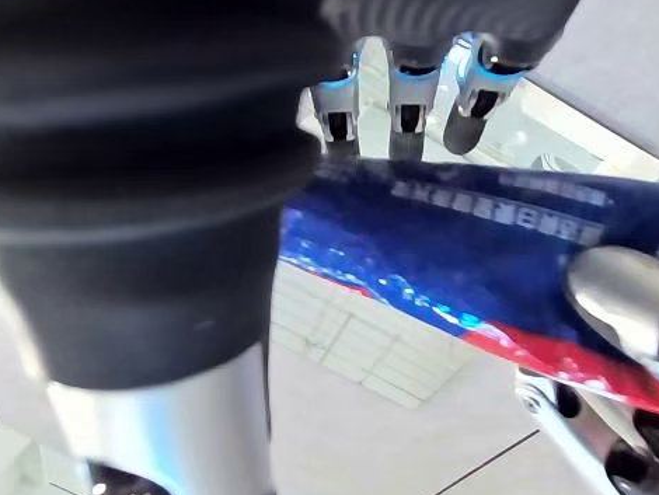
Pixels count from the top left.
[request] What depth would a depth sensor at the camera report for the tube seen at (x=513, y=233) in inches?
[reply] It's 4.2 in away.
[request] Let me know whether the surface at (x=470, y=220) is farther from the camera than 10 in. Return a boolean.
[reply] false
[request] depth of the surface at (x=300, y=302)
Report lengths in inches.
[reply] The camera is 24.0 in from the surface at (x=300, y=302).
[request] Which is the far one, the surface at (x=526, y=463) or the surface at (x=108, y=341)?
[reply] The surface at (x=526, y=463), it's more distant.
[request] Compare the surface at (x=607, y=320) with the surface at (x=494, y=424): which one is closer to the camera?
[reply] The surface at (x=607, y=320) sits closer.
